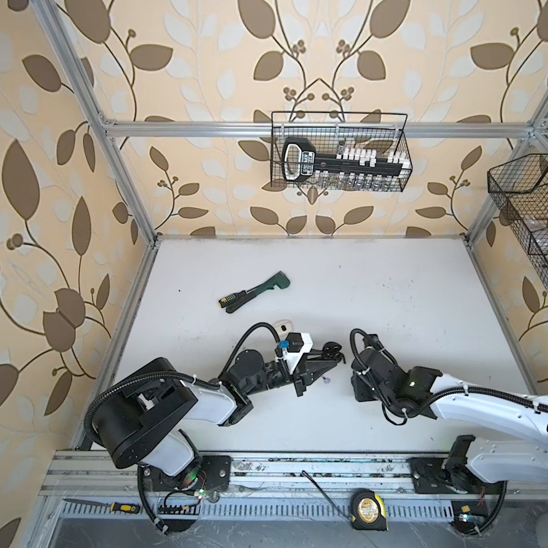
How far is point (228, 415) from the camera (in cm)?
63.6
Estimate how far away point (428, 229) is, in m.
1.245
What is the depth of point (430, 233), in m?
1.256
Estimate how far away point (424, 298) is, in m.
1.058
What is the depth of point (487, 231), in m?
1.195
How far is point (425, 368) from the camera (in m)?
0.621
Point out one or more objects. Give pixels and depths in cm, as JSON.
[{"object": "green black rivet tool", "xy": [280, 281], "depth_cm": 108.6}]
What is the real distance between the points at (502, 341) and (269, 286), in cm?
70.3
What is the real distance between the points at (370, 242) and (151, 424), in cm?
96.1
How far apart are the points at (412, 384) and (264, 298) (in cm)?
56.0
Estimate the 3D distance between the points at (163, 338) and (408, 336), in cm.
71.5
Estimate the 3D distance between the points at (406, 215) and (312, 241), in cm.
34.2
